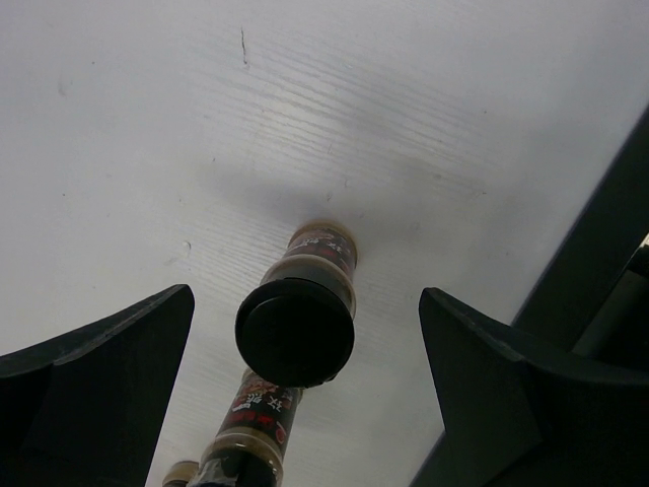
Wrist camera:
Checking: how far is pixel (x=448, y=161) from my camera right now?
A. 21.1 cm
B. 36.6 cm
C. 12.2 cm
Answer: A
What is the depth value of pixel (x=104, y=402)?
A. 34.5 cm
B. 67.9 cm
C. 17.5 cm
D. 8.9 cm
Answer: D
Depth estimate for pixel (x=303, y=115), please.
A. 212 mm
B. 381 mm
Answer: A
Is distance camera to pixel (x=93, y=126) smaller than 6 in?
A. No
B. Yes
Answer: A
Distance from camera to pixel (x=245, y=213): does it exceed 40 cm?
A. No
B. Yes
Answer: A
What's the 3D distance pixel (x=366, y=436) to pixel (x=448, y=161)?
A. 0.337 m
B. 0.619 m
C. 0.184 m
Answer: C
